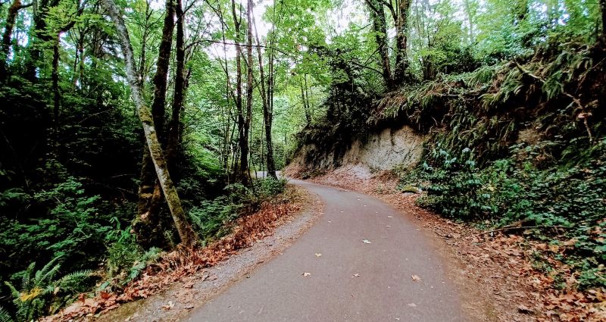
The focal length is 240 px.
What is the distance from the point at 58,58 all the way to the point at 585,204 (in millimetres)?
16225

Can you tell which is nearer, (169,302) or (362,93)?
(169,302)

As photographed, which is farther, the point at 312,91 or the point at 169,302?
the point at 312,91

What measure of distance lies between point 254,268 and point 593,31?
455 inches

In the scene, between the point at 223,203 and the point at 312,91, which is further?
the point at 312,91

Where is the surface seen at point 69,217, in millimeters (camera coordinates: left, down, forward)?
(7206, 1752, 7543)

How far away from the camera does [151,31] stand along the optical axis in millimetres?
11531

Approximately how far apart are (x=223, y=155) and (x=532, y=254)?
14.4m

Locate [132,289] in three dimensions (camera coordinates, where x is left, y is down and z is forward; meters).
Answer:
(2.87, 2.17, 4.13)

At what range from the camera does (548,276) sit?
13.6 feet

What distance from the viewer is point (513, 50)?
10.5 m

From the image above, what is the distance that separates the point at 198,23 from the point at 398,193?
12563 mm

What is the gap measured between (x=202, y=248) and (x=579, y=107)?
11003 millimetres

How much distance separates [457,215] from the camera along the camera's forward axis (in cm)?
736

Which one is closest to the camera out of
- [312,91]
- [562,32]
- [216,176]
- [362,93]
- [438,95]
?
[562,32]

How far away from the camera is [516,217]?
5910 millimetres

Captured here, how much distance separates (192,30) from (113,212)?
9.17m

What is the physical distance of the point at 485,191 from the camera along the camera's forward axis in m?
7.16

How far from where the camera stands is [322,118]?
870 inches

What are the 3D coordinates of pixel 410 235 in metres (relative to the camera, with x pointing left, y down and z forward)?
(-2.81, 1.94, 6.40)

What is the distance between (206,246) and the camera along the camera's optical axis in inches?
238

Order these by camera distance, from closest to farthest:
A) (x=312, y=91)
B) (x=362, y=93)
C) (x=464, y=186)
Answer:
(x=464, y=186), (x=362, y=93), (x=312, y=91)

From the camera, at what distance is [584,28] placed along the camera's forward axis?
7609 mm
